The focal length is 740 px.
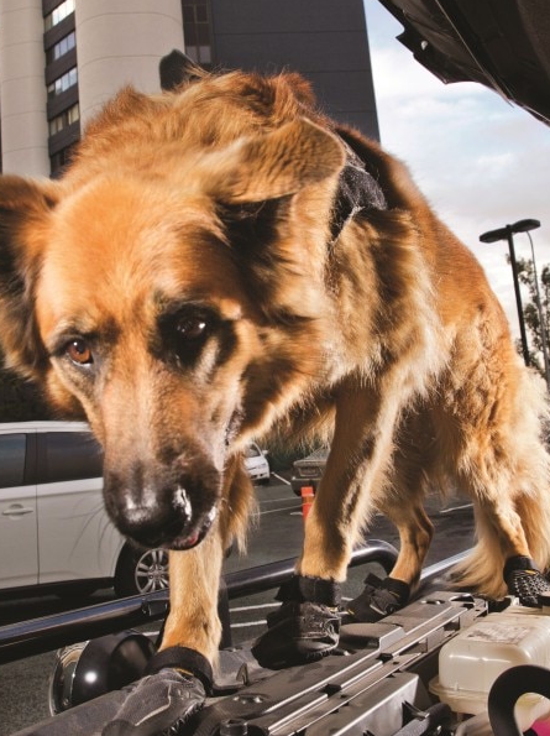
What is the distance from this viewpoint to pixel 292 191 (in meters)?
1.22

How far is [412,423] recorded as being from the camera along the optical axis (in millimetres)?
2246

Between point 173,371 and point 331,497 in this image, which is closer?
point 173,371

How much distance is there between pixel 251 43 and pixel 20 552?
4034mm

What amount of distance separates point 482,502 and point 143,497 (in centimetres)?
150

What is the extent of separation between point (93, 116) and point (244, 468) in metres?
0.90

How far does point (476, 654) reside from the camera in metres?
1.65

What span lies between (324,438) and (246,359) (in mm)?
735

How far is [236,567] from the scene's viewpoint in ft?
22.5

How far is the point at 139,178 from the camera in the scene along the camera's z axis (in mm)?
1337

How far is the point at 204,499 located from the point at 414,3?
107 centimetres

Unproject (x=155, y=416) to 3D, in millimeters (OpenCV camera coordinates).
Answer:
(-193, 77, 1184)

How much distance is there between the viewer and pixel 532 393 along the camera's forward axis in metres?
2.38

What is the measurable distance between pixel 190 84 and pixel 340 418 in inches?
33.3

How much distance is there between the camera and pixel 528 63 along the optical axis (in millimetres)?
1515

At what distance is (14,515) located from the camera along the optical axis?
5086 mm

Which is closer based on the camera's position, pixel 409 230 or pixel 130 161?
pixel 130 161

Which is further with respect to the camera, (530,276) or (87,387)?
(530,276)

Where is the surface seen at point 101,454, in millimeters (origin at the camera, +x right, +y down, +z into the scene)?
(-309, 155, 1316)

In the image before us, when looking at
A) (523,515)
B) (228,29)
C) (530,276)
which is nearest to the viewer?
(228,29)

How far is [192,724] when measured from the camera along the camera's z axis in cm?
133

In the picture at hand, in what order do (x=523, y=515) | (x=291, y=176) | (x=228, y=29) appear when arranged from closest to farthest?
(x=291, y=176)
(x=228, y=29)
(x=523, y=515)

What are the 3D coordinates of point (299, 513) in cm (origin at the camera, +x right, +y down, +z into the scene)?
(35, 207, 1053)
